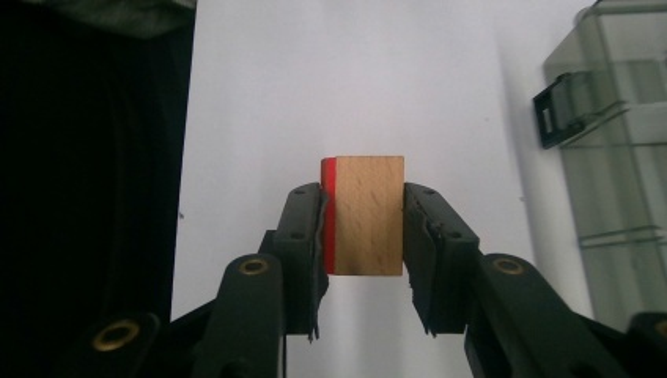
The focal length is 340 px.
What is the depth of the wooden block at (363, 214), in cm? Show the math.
Real size ≈ 3.2 cm
Opposite edges: (363, 156), (363, 274)
Size in pixels = 274 - 156 = 118 px
Depth = focal length × real size / size in pixels = 340 × 3.2 / 118 = 9.2 cm
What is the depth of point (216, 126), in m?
0.178
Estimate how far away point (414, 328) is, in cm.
15.2
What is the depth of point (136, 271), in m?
0.175
